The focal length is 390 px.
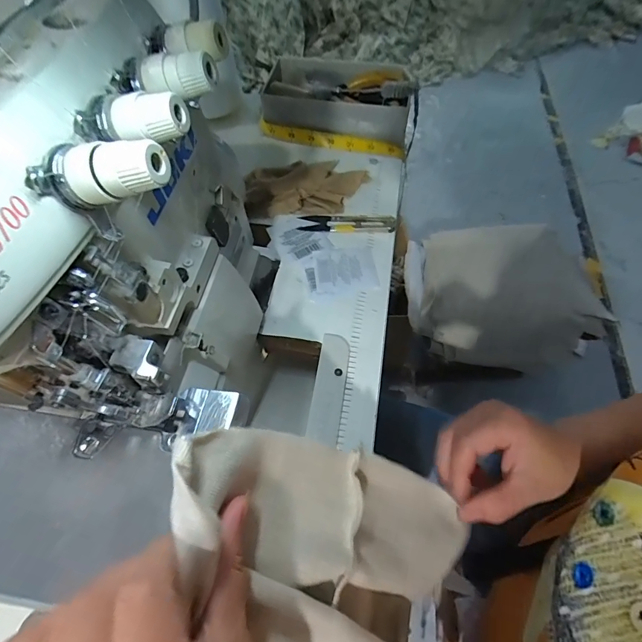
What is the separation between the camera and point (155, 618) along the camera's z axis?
0.424 ft

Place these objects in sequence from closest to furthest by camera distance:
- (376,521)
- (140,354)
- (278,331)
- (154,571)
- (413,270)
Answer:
(154,571) → (140,354) → (376,521) → (278,331) → (413,270)

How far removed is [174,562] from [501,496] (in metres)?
0.236

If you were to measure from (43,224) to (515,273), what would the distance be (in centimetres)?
93.3

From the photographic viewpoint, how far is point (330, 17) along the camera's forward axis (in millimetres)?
2003

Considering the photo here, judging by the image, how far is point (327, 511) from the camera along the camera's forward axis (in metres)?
0.224

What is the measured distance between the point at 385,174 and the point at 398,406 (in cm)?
28.5

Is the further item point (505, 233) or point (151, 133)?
point (505, 233)

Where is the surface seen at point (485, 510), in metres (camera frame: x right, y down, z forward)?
(0.119, 0.137, 0.281)

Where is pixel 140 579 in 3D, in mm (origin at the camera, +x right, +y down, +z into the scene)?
(-63, 90, 135)

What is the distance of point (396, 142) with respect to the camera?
0.479 meters

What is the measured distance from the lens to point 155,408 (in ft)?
0.672

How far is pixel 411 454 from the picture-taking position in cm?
44.7

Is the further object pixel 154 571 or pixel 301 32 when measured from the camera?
pixel 301 32

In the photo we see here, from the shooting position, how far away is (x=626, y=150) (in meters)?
1.771

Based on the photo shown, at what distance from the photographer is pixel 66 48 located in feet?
0.541

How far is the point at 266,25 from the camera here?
72.96 inches

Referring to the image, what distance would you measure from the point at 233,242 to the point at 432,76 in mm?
2252

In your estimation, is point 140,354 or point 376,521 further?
point 376,521

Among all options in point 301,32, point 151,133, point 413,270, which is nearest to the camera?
point 151,133

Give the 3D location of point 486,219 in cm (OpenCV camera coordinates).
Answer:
(64.0, -39.2, 150.8)

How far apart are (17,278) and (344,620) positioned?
223 millimetres

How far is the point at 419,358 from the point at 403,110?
0.755m
